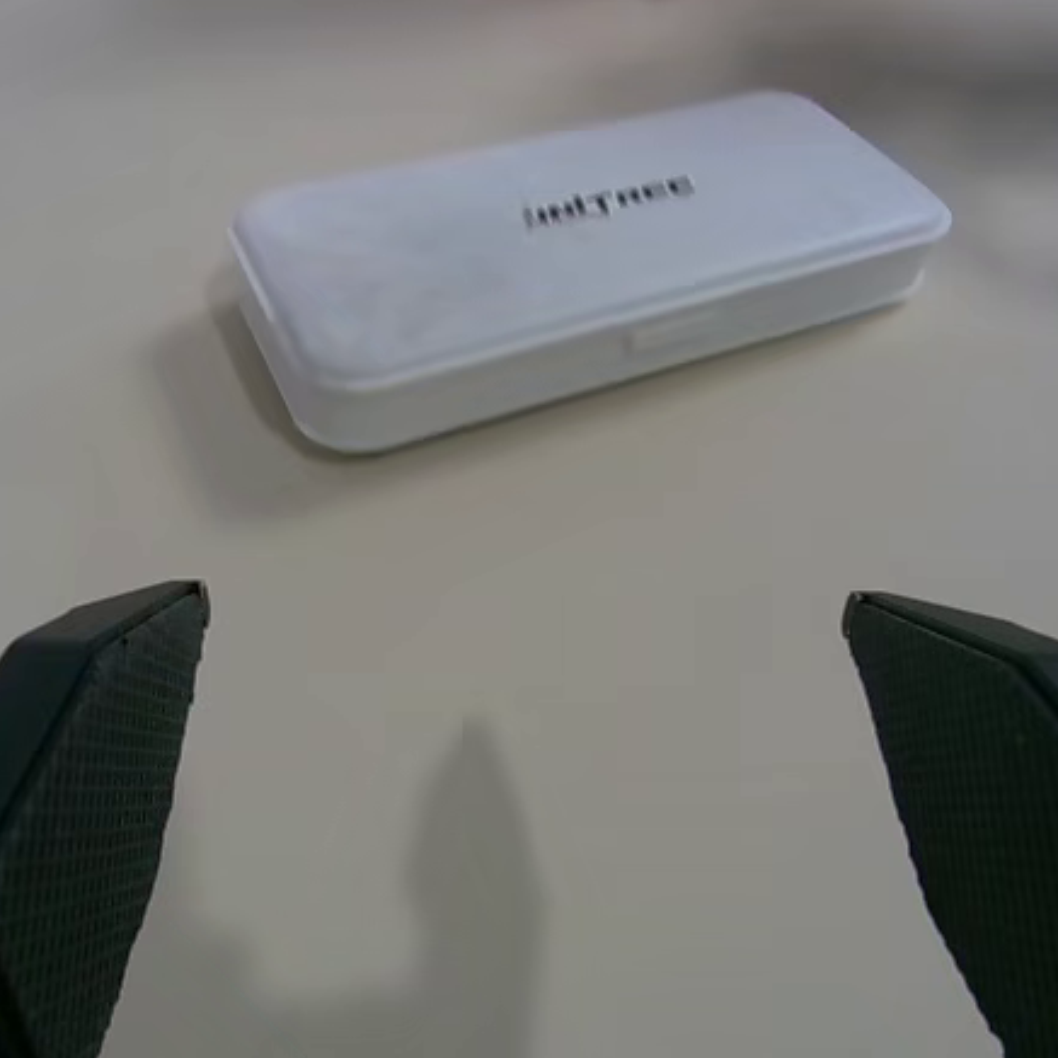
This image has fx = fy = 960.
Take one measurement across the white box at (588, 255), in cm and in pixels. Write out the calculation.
Actual span ≈ 17.4 cm
Edges: (254, 339), (910, 175)
Span in the image = sqrt((910 - 254)^2 + (339 - 175)^2) = 676 px
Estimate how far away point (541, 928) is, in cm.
16.1
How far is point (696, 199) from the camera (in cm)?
23.6
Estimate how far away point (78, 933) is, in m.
0.07
